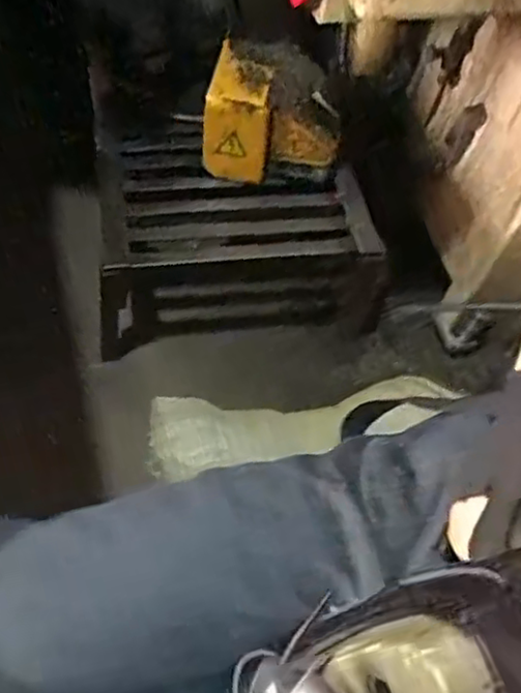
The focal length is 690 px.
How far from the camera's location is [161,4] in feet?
3.82

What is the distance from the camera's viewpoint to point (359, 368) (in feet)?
4.54

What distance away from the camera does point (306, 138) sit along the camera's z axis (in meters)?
1.22

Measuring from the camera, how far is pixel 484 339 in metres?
1.38

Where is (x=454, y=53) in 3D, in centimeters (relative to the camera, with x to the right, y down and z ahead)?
(30.3, -47.3, 128.4)

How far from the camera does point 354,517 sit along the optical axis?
0.44m

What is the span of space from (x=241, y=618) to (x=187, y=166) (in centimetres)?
100.8

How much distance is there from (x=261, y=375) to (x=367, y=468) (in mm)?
911

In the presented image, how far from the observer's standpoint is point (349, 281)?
1.39 metres

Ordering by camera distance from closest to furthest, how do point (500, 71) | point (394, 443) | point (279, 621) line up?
point (279, 621) → point (394, 443) → point (500, 71)

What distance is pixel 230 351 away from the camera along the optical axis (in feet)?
4.51

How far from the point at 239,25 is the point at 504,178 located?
521mm

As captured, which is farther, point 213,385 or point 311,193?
point 213,385

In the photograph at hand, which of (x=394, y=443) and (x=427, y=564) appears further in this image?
(x=394, y=443)

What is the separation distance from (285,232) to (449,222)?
13.21 inches

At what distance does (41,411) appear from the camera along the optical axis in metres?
1.27

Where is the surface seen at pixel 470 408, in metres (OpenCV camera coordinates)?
(0.145, 0.048, 0.526)

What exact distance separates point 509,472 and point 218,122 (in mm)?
914

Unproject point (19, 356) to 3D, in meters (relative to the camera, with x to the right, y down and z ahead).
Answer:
(-0.457, 0.022, 1.251)

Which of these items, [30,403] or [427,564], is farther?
[30,403]

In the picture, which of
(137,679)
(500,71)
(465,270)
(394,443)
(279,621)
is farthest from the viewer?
(465,270)

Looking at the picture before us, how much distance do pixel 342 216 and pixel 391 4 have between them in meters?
0.42

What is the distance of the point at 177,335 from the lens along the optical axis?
4.381 feet
